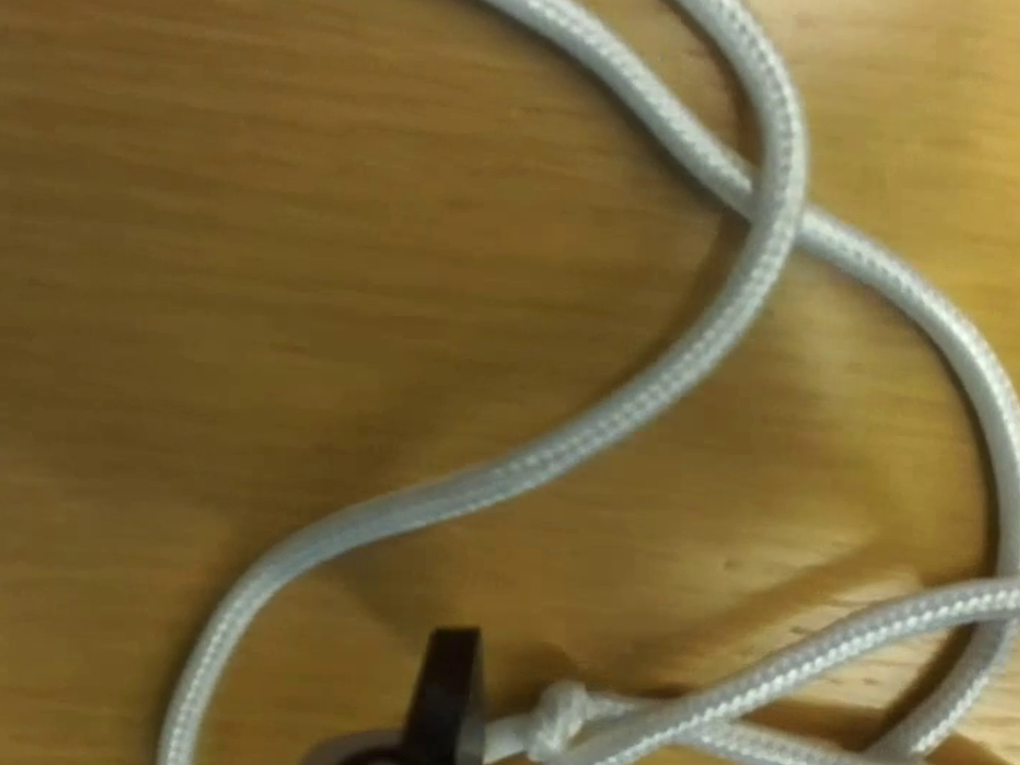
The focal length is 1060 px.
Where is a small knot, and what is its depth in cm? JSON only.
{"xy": [561, 710], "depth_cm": 17.7}
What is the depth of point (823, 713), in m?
0.185
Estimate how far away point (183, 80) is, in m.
0.147
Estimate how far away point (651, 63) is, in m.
0.148
